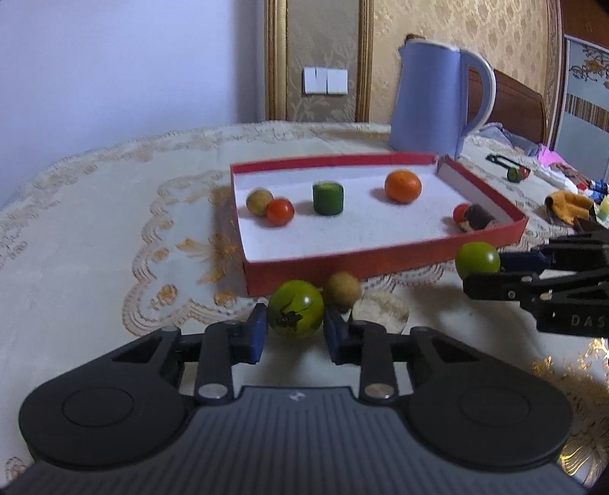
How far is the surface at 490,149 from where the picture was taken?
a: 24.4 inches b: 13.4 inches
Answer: a: 24.4 inches
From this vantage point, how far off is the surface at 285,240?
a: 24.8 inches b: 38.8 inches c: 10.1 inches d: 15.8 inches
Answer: c: 10.1 inches
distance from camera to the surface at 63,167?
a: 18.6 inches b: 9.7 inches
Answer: a: 18.6 inches
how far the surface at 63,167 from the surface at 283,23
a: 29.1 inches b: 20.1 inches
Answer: a: 29.1 inches
